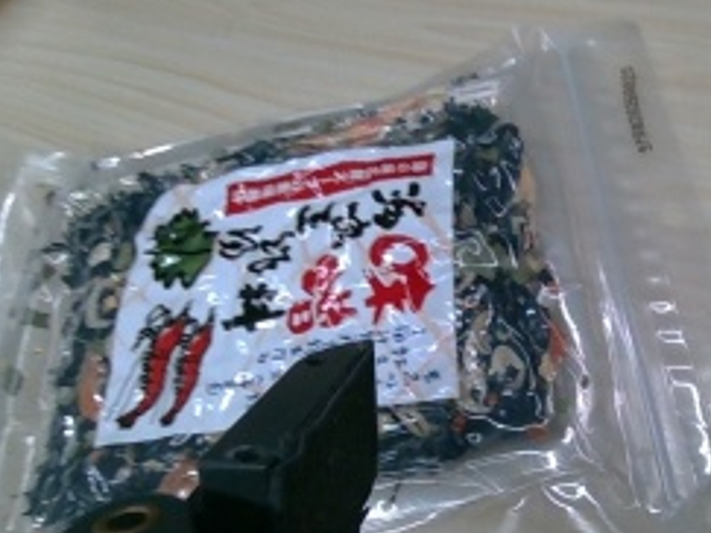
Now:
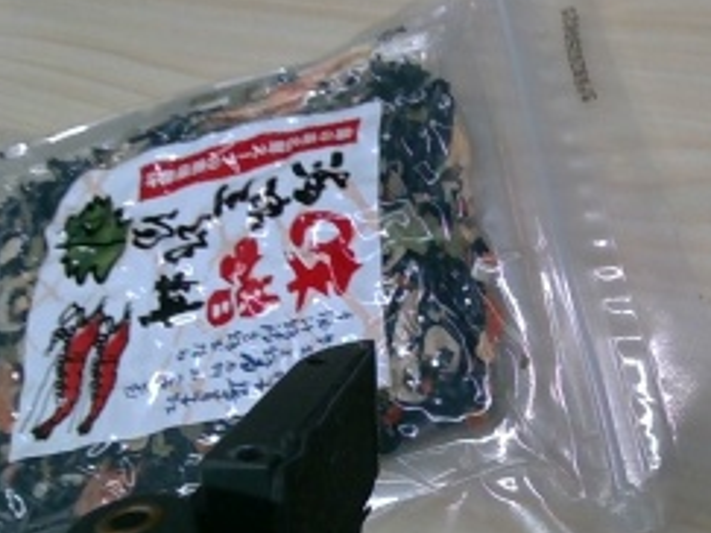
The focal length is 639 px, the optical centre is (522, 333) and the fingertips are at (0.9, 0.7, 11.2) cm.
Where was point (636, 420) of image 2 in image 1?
[686, 439]
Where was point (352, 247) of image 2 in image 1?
[427, 269]
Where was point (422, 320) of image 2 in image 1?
[491, 339]
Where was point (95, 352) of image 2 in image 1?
[179, 351]
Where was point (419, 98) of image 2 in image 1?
[490, 139]
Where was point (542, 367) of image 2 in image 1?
[601, 388]
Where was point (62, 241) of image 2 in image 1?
[151, 248]
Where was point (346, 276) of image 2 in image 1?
[421, 295]
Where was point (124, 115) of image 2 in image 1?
[210, 137]
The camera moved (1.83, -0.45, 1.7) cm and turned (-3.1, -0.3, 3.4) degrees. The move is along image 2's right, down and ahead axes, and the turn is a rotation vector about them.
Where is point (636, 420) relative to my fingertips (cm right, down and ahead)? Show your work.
In image 1: (686, 439)
Lens distortion: small
With the camera's turn undone = (686, 439) rotated by (3.1, 0.3, -3.4) degrees = (693, 394)
Shift in x = 693 - 636 = 57 px
Pixels from centre = 693 - 522 = 171 px
Depth = (focal length * move right - pixels from centre * move ahead) / shift = (639 * 1.83 - 171 * 1.7) / 57 = (1169.37 - 290.7) / 57 = 878.67 / 57 = 15.4 cm
Right of the camera = (x - centre x) * depth / focal length = (636 - 522) * 15.4 / 639 = 2.7 cm
Down from the camera = (y - centre y) * depth / focal length = (420 - 333) * 15.4 / 639 = 2.1 cm
From the fingertips = (right, down, depth) - fingertips = (2.7, 2.1, 15.4) - (0.9, 0.7, 11.2) = (1.8, 1.4, 4.2) cm
Between the fingers? no
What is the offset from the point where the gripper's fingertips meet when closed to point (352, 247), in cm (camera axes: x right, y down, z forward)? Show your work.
In image 1: (427, 269)
Lens distortion: small
With the camera's turn undone = (427, 269) rotated by (3.1, 0.3, -3.4) degrees = (425, 240)
Shift in x = 425 - 352 = 73 px
Pixels from centre = 425 - 522 = -97 px
Depth = (focal length * move right - pixels from centre * move ahead) / shift = (639 * 1.83 - (-97) * 1.7) / 73 = (1169.37 - (-164.9)) / 73 = 1334.27 / 73 = 18.3 cm
Right of the camera = (x - centre x) * depth / focal length = (352 - 522) * 18.3 / 639 = -4.9 cm
Down from the camera = (y - centre y) * depth / focal length = (247 - 333) * 18.3 / 639 = -2.5 cm
From the fingertips = (right, down, depth) - fingertips = (-4.9, -2.5, 18.3) - (0.9, 0.7, 11.2) = (-5.8, -3.2, 7.1) cm
Between the fingers? no
